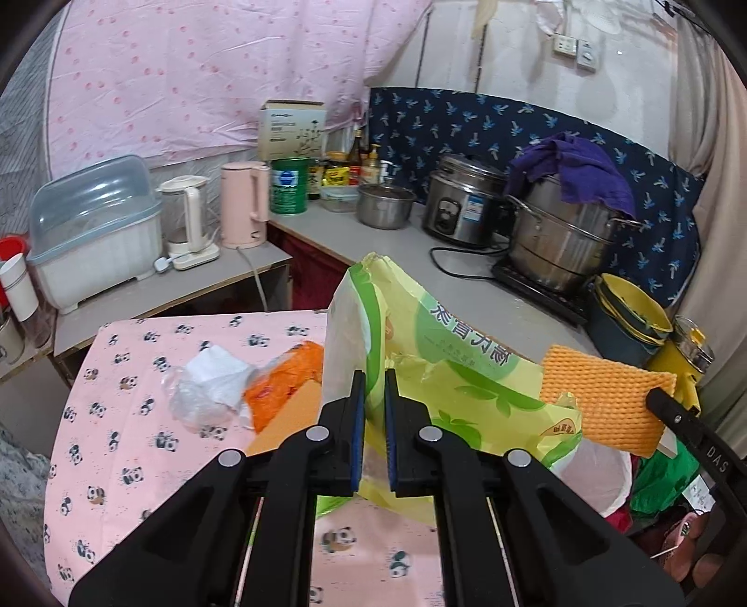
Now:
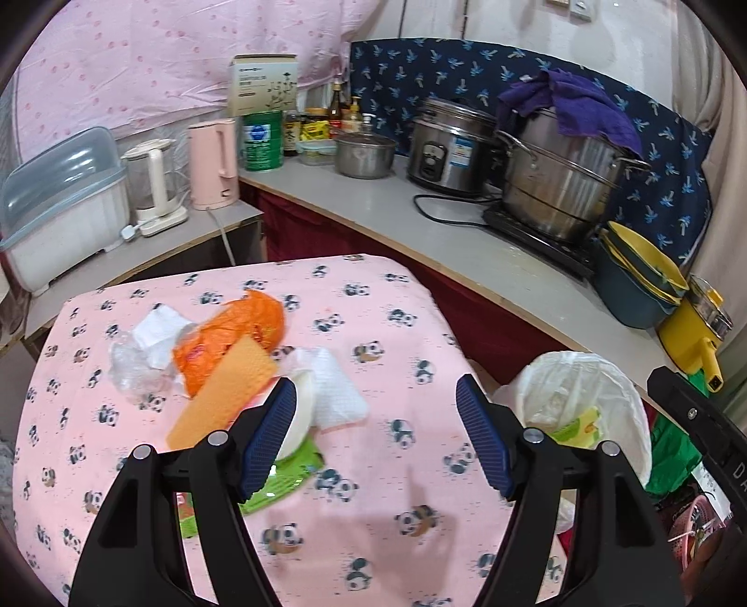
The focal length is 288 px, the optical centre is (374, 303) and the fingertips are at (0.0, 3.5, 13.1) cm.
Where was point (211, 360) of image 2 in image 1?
[278, 399]
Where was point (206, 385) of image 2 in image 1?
[273, 420]
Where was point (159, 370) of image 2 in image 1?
[224, 404]
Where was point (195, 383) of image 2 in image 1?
[264, 417]
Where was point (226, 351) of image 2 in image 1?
[291, 392]
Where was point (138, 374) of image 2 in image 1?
[207, 408]
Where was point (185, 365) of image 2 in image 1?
[255, 403]
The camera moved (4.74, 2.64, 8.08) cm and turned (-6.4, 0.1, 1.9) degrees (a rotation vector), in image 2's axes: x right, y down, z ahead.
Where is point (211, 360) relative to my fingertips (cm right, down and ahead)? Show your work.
Same point in image 1: (278, 399)
Lens distortion: too large to triangulate
Depth ~ 24.5 cm
Right of the camera ~ -15.9 cm
Down from the camera ~ 5.6 cm
Offset = (right, down, depth) - fingertips = (-15.9, 5.6, 24.5) - (0.0, 3.5, 13.1) = (-15.9, 2.1, 11.4) cm
Between the fingers? no
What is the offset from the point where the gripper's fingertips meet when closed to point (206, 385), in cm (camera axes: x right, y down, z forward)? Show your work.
Same point in image 1: (273, 420)
Lens distortion: too large to triangulate
Depth ~ 22.1 cm
Right of the camera ~ -15.3 cm
Down from the camera ~ 7.5 cm
Offset = (right, down, depth) - fingertips = (-15.3, 7.5, 22.1) - (0.0, 3.5, 13.1) = (-15.3, 4.0, 9.0) cm
Between the fingers? no
